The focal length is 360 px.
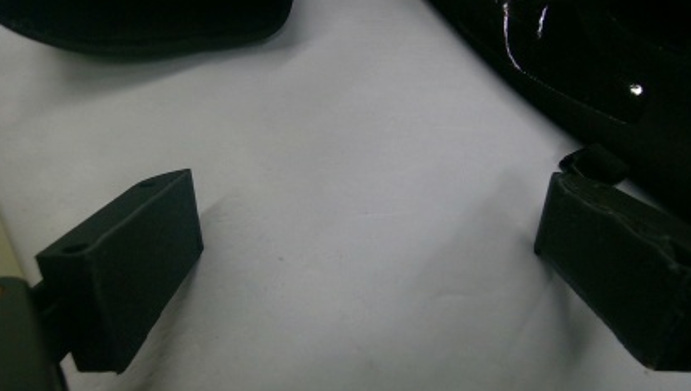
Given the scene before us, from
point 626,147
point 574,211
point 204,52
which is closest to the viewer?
point 574,211

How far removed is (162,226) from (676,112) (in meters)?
0.14

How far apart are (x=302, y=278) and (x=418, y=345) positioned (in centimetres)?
3.3

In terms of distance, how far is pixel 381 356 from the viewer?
0.283ft

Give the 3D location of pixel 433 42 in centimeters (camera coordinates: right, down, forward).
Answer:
(3.1, -5.4, 12.9)

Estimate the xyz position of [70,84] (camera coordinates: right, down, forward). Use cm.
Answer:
(-9.0, -3.6, 11.7)

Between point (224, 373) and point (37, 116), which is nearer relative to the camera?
point (224, 373)

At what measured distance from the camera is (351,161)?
4.26 inches

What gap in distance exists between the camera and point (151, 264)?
0.07 m

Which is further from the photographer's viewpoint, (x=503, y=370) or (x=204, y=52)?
(x=204, y=52)

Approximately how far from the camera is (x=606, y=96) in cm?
11.2

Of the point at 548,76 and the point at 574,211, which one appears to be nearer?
the point at 574,211

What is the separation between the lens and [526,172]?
10.8 cm

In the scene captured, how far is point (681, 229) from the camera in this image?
62 mm

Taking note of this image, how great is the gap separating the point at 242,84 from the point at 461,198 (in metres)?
0.08

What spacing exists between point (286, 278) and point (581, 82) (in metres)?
0.11

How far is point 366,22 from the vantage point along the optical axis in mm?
132

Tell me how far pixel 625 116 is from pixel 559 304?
2.47 inches

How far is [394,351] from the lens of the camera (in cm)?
8.7

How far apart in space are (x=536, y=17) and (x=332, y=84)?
7.4cm

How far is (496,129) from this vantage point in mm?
114

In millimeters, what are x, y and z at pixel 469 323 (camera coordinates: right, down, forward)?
(31, 32, 90)

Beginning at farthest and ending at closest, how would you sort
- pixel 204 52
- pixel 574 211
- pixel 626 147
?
pixel 204 52 → pixel 626 147 → pixel 574 211
